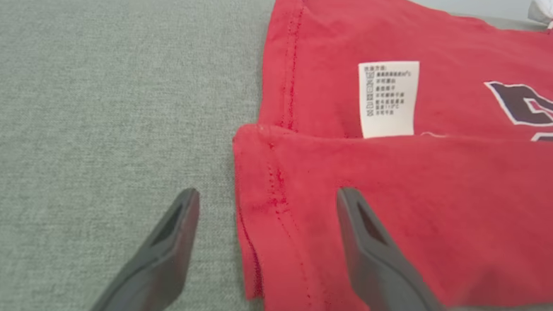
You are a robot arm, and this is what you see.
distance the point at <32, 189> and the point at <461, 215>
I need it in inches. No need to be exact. 7 inches.
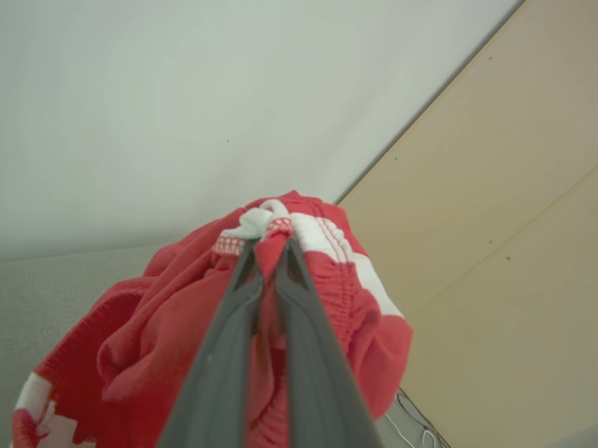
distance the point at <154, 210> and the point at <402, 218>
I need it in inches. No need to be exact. 28 inches.
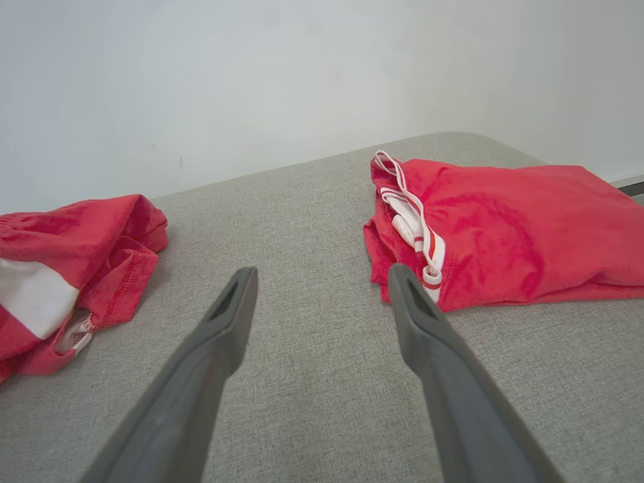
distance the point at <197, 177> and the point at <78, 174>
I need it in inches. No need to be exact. 8 inches.
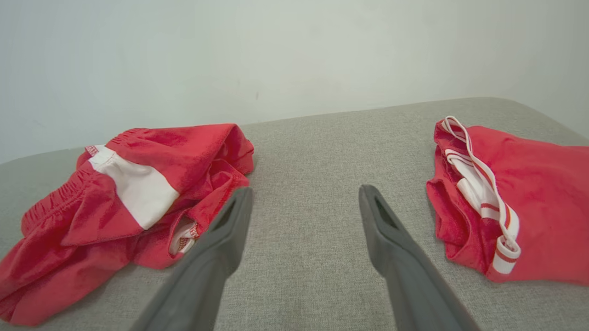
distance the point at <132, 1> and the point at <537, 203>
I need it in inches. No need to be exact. 28 inches.
